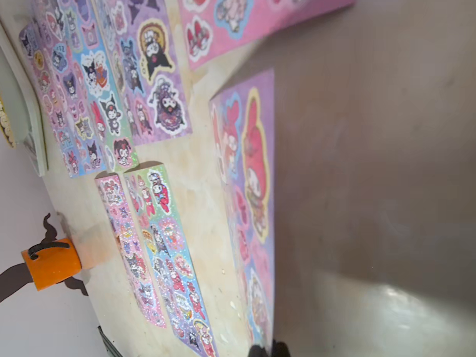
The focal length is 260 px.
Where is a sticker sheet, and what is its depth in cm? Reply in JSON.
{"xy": [148, 182], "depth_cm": 20.8}
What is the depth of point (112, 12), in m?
0.162
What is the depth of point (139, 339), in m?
0.415
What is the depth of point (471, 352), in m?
0.079
